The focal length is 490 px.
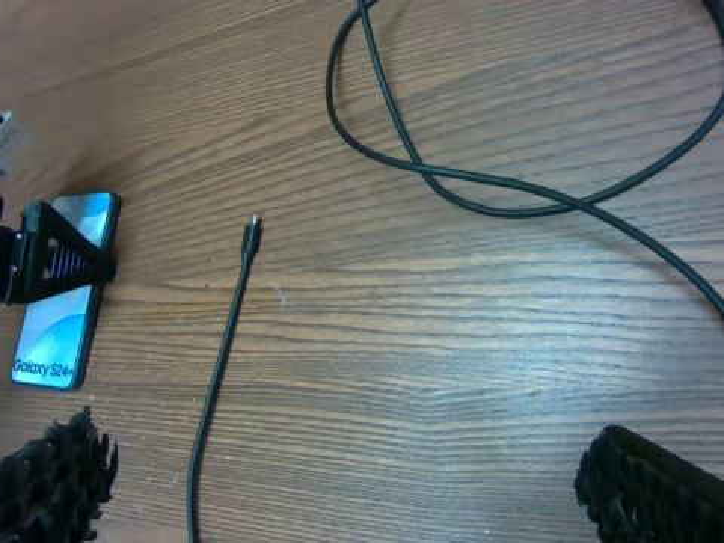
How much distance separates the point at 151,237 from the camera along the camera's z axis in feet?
1.225

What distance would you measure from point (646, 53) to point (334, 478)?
11.52 inches

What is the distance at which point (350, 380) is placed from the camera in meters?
0.286

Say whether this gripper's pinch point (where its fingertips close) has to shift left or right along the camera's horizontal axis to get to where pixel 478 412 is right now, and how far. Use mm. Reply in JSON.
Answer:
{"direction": "right", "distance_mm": 62}

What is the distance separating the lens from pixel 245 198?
0.348 metres

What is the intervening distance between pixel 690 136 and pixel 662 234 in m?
0.054

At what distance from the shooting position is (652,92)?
26.2cm

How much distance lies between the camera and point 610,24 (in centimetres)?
27.9

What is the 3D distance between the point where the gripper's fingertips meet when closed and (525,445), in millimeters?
178

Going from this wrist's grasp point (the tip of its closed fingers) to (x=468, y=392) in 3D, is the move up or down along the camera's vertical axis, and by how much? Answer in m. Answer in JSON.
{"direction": "down", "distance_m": 0.030}

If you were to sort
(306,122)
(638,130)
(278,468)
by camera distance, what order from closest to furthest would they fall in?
(638,130) < (278,468) < (306,122)

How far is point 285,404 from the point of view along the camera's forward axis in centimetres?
29.7

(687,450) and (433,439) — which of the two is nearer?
(687,450)

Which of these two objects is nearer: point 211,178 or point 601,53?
point 601,53

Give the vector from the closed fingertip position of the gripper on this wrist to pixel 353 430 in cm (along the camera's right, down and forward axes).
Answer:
(-0.4, 5.6, 18.3)

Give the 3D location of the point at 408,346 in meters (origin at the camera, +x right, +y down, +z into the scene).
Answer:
(0.026, 0.042, 0.278)

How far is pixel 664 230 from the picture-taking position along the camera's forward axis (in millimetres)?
243

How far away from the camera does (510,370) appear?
0.255 m

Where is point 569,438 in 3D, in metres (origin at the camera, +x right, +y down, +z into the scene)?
(0.100, 0.081, 0.237)

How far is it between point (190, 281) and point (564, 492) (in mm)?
266

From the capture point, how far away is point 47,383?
365 mm

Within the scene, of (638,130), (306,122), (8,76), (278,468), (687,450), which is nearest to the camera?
(687,450)

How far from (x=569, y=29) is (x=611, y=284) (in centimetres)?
15.5

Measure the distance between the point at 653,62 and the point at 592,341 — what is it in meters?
0.157

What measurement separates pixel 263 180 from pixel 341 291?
0.106 m

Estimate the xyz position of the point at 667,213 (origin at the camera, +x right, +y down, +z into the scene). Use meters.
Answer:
(0.153, -0.029, 0.245)

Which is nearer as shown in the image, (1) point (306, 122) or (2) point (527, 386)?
(2) point (527, 386)
